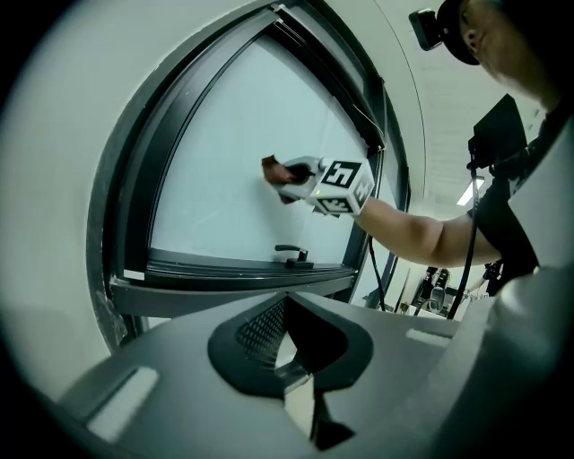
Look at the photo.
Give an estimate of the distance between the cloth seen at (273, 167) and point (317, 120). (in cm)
Looks like 35.5cm.
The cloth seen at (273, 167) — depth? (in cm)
It's roughly 25.9cm from the lens.
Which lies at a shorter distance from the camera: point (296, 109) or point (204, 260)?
Should be point (204, 260).
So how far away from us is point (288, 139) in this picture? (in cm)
Maybe 36.8cm.
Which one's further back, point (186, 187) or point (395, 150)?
Point (395, 150) is the farther one.
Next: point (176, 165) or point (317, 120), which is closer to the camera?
Point (176, 165).
